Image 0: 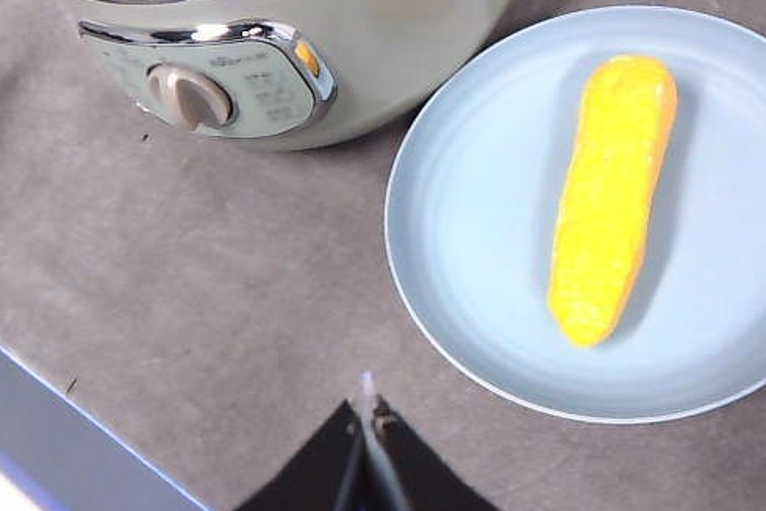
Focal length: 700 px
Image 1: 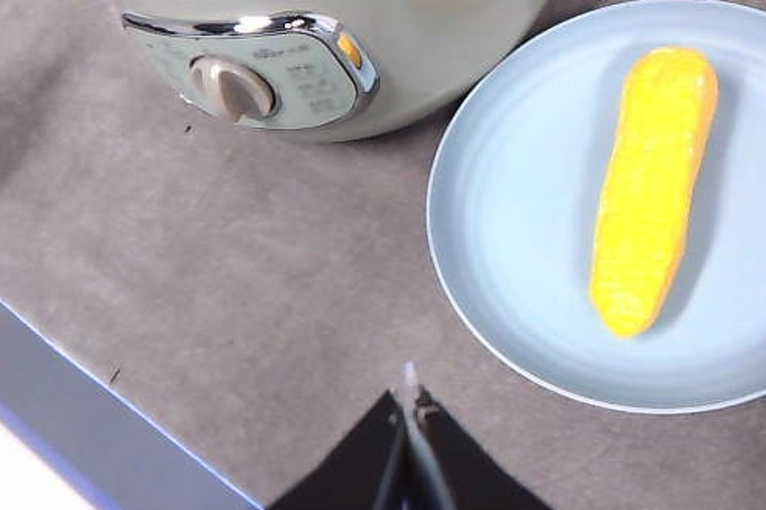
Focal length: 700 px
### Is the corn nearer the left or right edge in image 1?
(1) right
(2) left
1

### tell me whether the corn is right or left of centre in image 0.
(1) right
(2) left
1

